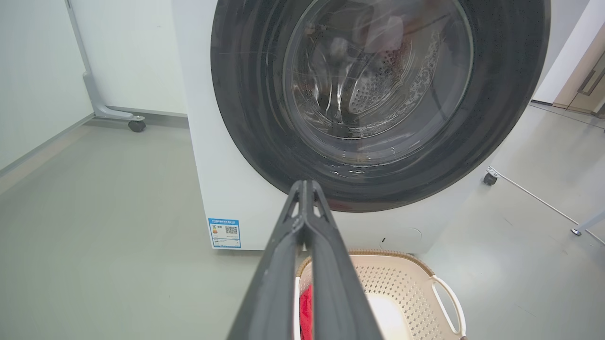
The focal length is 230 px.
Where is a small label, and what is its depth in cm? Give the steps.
Location: (223, 227)
Opposite edges: (210, 233), (239, 233)
Size in the image = 239 - 210 = 29 px
True size ≈ 7.4 cm
Depth = focal length × true size / size in the image = 230 × 7.4 / 29 = 58.7 cm
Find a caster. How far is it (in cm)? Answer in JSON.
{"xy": [137, 125], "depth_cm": 95.2}
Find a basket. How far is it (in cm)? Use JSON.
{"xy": [398, 280], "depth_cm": 52.0}
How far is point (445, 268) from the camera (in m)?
0.678
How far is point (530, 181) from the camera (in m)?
1.231
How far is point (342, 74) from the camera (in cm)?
39.3
